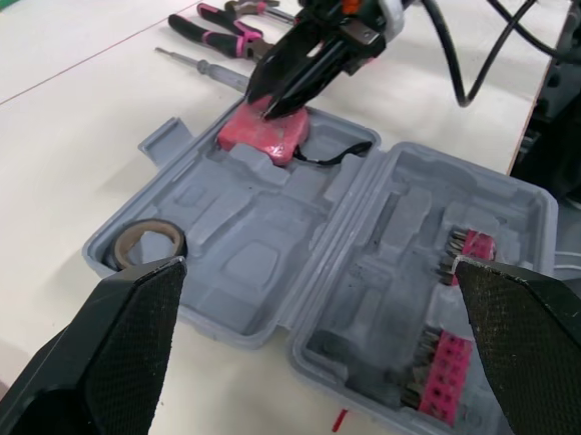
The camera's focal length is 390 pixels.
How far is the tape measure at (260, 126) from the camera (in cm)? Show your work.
Physical size ≈ 6.0 cm
Endpoints: (231, 118), (305, 140)
Apparent size = √((305 − 231)² + (140 − 118)²) = 77 px
Depth = focal length × physical size / apparent size = 390 × 6.0 / 77 = 30.4 cm
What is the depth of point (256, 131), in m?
0.293
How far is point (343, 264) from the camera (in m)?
0.229
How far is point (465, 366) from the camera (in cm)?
19.0
